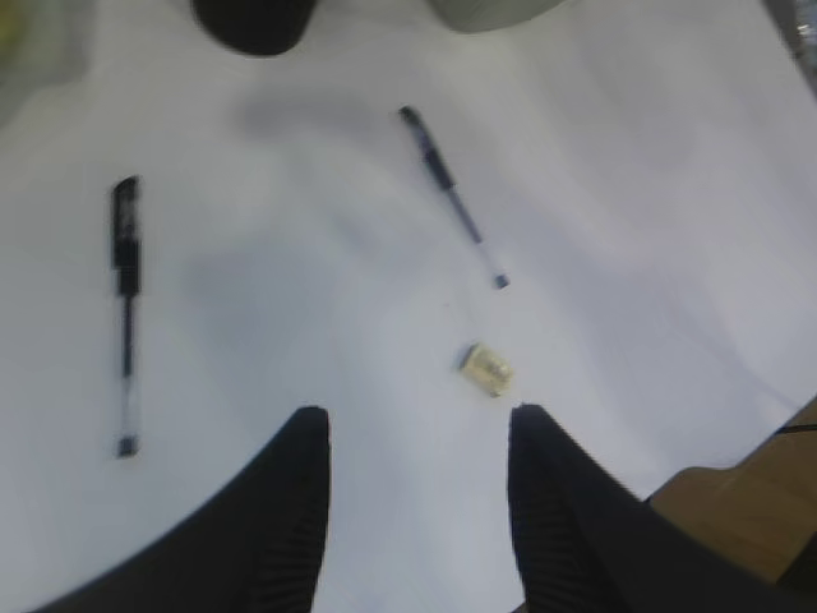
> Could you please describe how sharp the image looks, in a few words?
Somewhat blurry and soft
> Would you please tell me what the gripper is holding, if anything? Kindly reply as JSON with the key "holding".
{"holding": null}
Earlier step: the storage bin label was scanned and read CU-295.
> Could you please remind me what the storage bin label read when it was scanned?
It read CU-295
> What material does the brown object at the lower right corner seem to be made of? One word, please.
Cardboard
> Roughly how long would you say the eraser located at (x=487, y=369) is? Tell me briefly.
In real life, the eraser located at (x=487, y=369) is about 3.7cm long.
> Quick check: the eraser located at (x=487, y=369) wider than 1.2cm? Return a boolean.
true
